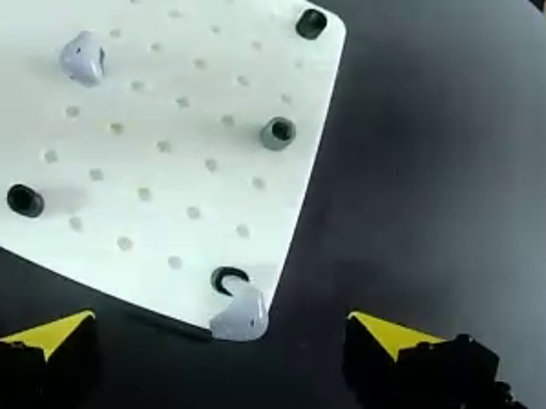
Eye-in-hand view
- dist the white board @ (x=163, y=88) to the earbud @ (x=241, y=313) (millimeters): 93
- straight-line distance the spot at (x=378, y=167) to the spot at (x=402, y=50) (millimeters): 76
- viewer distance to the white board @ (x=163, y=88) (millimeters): 147
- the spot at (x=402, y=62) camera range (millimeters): 199
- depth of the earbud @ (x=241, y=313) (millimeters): 116
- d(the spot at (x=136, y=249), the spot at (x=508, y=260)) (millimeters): 208
